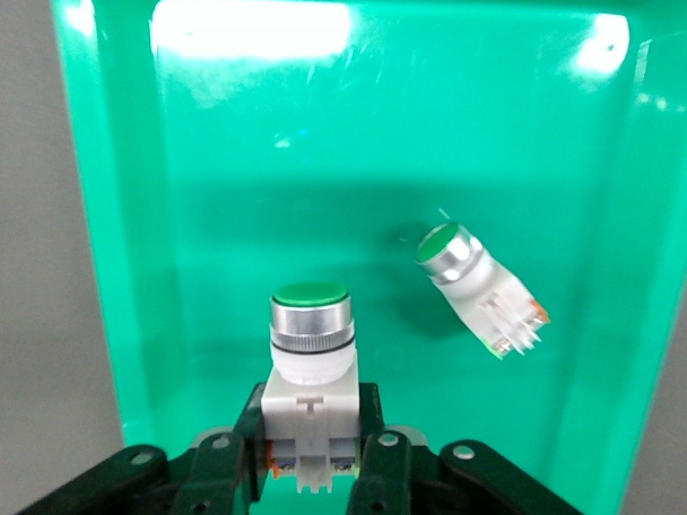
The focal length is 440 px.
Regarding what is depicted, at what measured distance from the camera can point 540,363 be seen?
0.805 feet

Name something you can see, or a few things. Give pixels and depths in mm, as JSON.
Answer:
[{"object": "green button", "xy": [309, 359], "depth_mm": 133}, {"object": "green tray", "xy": [262, 133], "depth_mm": 200}]

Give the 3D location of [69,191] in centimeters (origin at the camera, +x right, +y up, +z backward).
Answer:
(-12.8, 3.1, -20.3)

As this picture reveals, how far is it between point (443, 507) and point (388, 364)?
0.134m

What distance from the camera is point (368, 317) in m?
0.231

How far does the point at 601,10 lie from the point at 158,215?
0.710ft

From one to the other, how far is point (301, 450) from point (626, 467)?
20.5 centimetres

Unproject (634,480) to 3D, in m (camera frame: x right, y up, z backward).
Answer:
(0.188, -0.144, -0.278)

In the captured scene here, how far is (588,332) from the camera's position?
0.238 m

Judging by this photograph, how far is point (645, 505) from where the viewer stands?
0.936 feet

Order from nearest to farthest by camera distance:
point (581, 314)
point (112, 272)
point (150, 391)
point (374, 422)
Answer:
point (374, 422) → point (112, 272) → point (150, 391) → point (581, 314)

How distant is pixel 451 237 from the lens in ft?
0.633

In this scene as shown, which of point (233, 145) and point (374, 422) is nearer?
point (374, 422)

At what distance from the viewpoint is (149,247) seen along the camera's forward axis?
0.200 meters

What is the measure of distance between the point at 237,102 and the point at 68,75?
6.5cm

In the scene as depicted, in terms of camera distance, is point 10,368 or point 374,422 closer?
point 374,422

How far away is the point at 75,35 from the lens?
0.527ft

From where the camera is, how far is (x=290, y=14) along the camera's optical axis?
186 mm
